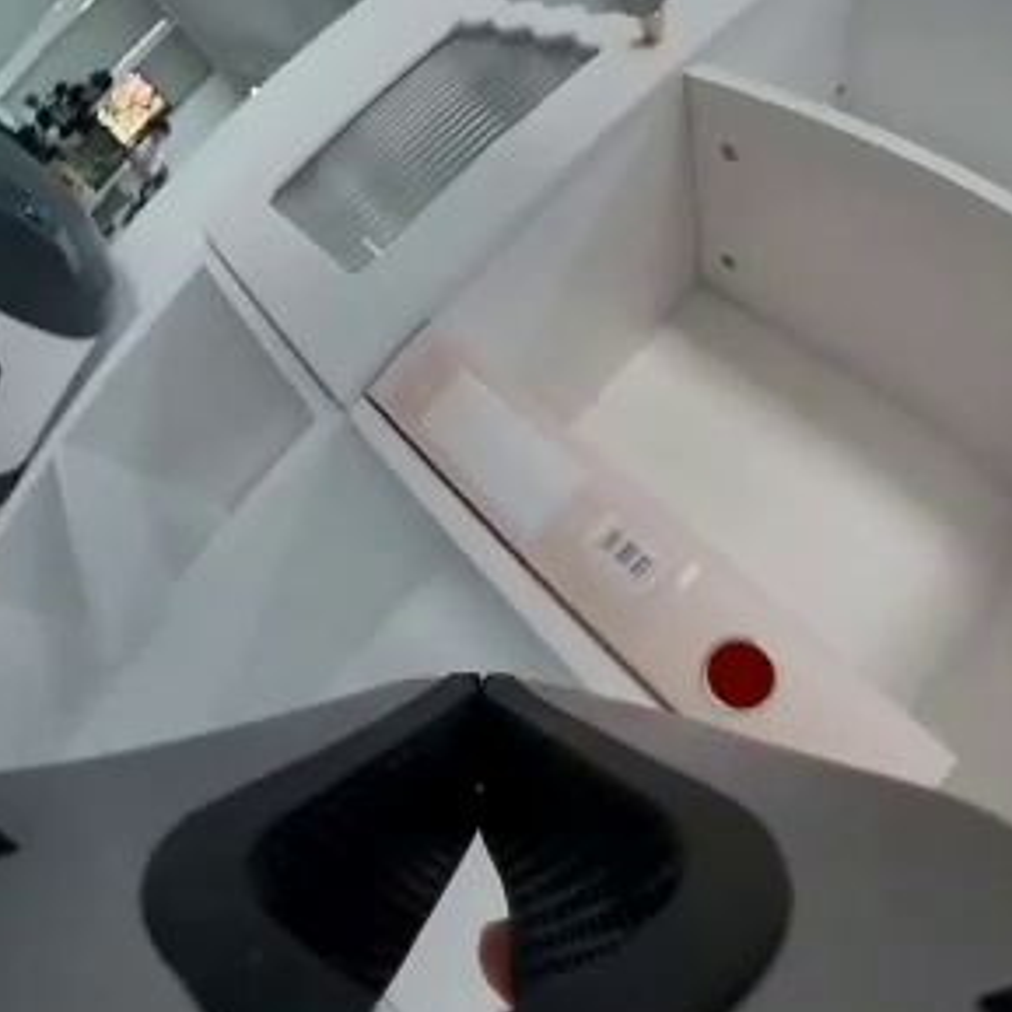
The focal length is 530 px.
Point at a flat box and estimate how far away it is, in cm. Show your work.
Location: (646, 586)
Edge pixels: (607, 645), (694, 539)
Span in pixels = √((694 - 607)² + (645 - 539)²) = 137 px
Physical span ≈ 5.3 cm
Distance from the camera = focal length · physical span / span in pixels = 530 · 5.3 / 137 = 20.5 cm
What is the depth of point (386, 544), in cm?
40.8
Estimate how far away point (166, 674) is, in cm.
32.6
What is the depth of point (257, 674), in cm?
40.6
